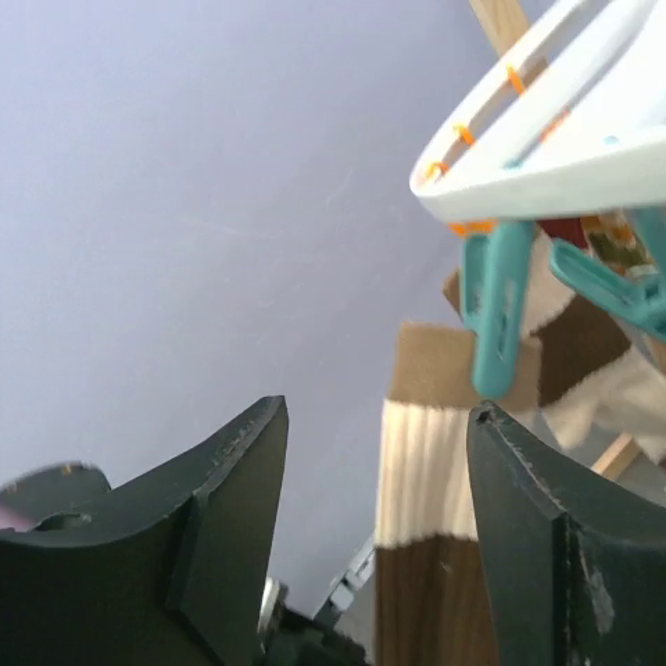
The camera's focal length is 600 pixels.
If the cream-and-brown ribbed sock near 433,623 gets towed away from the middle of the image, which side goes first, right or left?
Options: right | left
right
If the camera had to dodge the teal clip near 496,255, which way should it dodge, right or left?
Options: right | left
left
